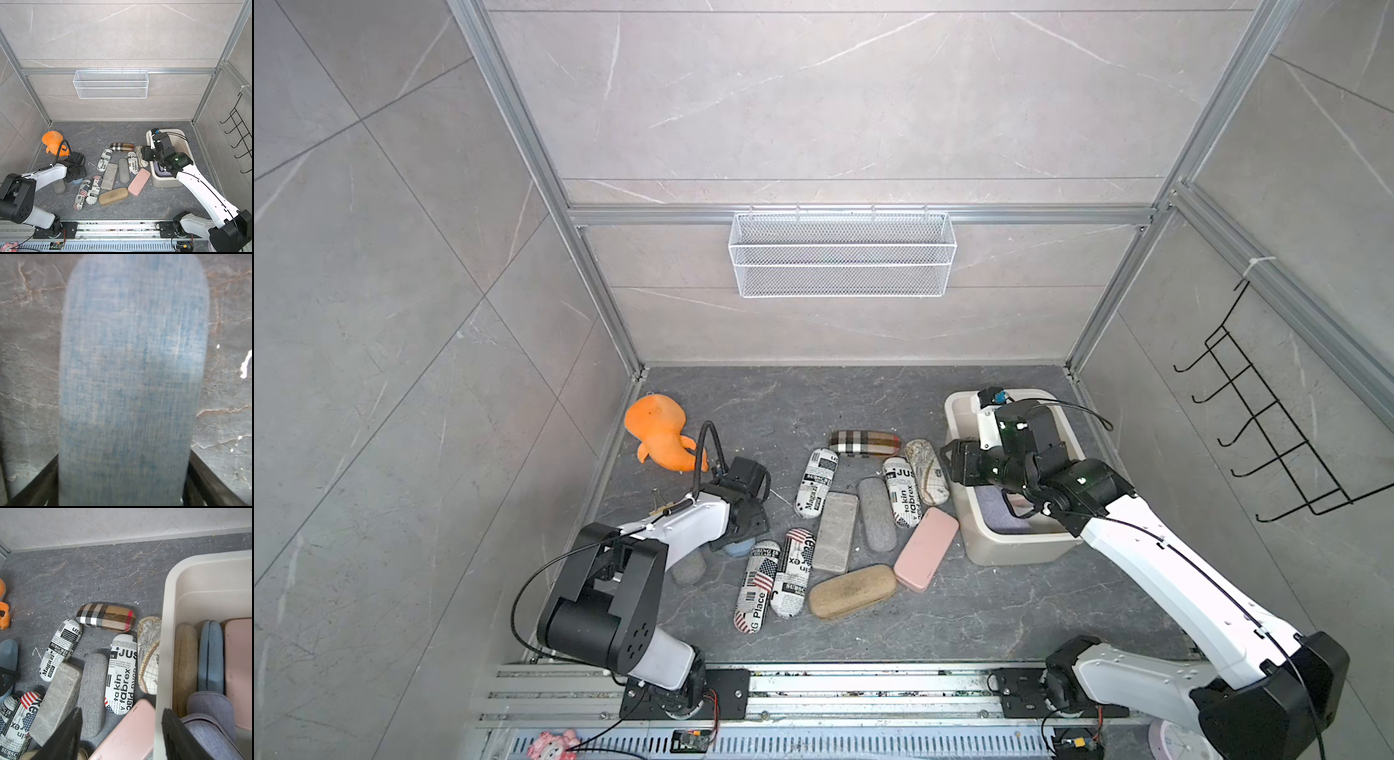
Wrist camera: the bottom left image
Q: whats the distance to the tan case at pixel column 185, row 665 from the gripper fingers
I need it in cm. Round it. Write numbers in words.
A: Eighteen centimetres
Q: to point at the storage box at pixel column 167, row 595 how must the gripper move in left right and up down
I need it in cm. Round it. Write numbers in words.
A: Right five centimetres and up five centimetres
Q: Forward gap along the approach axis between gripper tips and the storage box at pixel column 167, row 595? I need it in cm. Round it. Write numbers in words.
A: Eleven centimetres
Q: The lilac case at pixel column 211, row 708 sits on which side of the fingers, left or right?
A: Right
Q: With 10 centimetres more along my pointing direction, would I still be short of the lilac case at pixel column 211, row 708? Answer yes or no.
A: No
